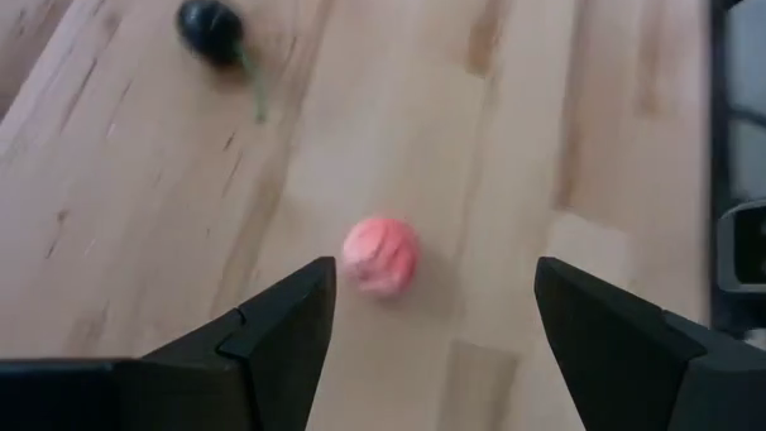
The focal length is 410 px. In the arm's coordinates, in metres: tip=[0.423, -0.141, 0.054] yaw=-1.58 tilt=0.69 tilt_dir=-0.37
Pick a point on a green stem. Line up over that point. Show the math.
Green stem: at (250, 70)
Going straight down, the gripper lands at: (401, 292)
Offset right in the picture ≈ -0.063 m
Offset up in the picture ≈ 0.094 m
Picture right, in the arm's axes = (cos(yaw), sin(yaw)) = (cos(-1.58), sin(-1.58)) = (-0.009, -1.000)
Picture up, in the arm's axes = (-sin(yaw), cos(yaw)) = (1.000, -0.009)
Move = offset right × picture right + offset up × picture up = -0.063 × (-0.009, -1.000) + 0.094 × (1.000, -0.009) = (0.095, 0.062) m
Goal = tip + move = (0.423, -0.141) + (0.095, 0.062) = (0.518, -0.079) m
Distance to move = √(0.095² + 0.062²) = 0.113 m
Lined up already (within 0.02 m)? 0.113 ≥ 0.02, so no
